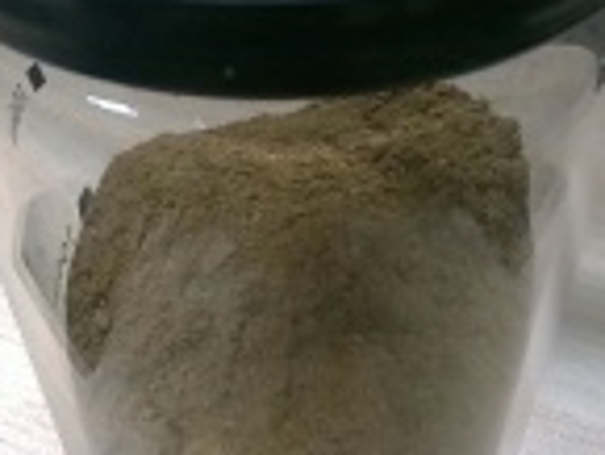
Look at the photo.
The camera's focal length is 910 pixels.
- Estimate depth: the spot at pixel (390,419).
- 8.6 cm.
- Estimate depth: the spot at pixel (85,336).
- 8.4 cm.
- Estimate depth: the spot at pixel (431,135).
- 6.9 cm.
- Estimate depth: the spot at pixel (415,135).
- 6.9 cm.
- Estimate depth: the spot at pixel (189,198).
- 7.0 cm.
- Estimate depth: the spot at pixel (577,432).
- 14.6 cm.
